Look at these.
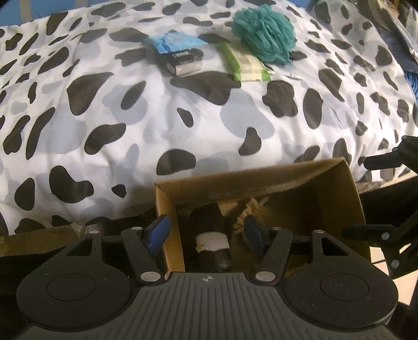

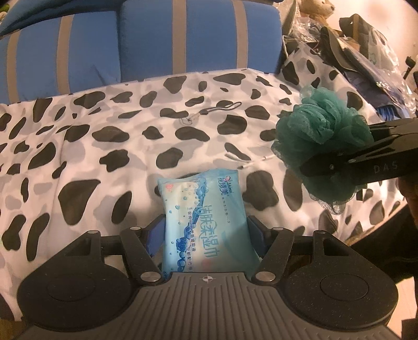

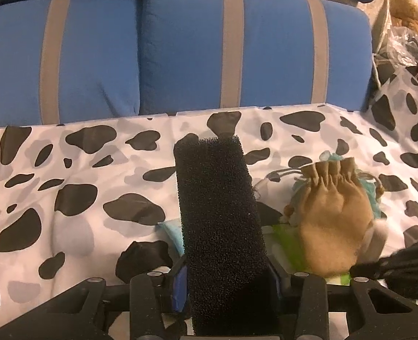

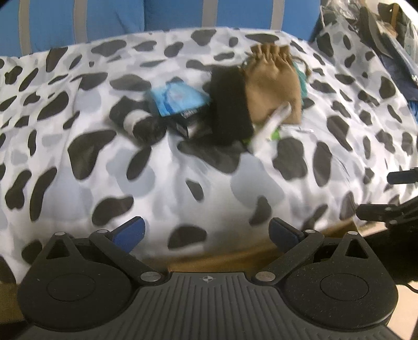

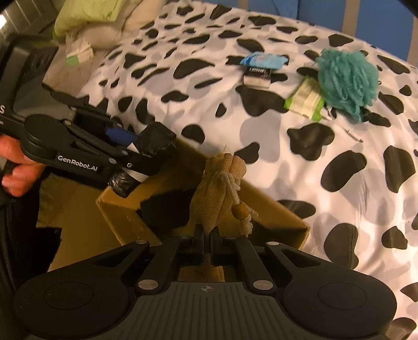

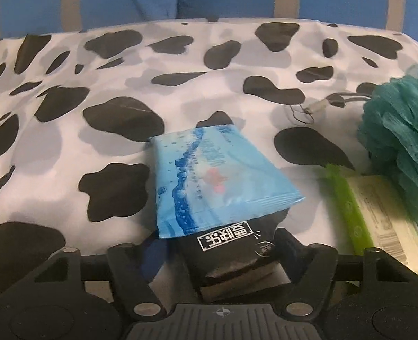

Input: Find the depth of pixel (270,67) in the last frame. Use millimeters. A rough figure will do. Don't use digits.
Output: three hundred twenty millimetres
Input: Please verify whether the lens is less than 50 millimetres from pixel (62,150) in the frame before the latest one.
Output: no
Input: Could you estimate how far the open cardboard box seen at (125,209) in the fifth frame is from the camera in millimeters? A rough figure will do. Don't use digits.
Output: three hundred twelve millimetres
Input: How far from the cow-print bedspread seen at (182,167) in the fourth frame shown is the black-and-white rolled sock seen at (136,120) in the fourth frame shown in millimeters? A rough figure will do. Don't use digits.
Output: ninety-two millimetres
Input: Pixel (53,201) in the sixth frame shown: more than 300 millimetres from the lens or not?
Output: no
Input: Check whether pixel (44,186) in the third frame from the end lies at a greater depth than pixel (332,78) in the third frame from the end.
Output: no
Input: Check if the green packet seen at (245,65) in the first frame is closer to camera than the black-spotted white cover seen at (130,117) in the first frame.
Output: no
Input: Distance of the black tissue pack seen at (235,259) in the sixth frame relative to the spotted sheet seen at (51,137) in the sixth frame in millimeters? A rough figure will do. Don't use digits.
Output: two hundred four millimetres
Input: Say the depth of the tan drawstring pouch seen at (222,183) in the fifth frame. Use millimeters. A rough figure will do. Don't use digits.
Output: one hundred thirty-two millimetres
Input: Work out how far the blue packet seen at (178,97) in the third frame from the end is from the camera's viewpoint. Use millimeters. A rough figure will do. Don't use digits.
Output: two hundred seventy-three millimetres
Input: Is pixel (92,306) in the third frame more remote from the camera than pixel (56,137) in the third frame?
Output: no
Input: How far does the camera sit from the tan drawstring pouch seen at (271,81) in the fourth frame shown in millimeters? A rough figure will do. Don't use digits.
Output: two hundred fifty-three millimetres
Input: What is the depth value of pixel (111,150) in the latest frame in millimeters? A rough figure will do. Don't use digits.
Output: two hundred fifteen millimetres
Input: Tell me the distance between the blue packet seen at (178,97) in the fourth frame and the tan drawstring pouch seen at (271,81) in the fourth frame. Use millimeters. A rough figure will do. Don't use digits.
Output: one hundred forty-three millimetres
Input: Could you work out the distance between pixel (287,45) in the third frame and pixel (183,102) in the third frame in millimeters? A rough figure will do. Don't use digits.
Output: two hundred sixty-five millimetres
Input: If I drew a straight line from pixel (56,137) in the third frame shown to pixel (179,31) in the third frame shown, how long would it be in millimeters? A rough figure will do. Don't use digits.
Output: three hundred thirty millimetres
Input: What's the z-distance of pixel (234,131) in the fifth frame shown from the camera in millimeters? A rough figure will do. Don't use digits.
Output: two hundred ninety-eight millimetres
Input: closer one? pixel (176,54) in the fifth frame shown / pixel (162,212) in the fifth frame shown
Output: pixel (162,212) in the fifth frame shown
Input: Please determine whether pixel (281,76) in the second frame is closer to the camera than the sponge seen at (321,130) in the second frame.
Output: no
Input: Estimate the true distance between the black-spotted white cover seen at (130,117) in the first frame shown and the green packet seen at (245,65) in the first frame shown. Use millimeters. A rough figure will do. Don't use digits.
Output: one hundred ninety-three millimetres
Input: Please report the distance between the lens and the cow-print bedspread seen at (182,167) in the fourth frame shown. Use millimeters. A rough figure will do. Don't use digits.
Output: two hundred fifty-four millimetres
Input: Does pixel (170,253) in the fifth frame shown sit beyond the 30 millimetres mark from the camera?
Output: yes
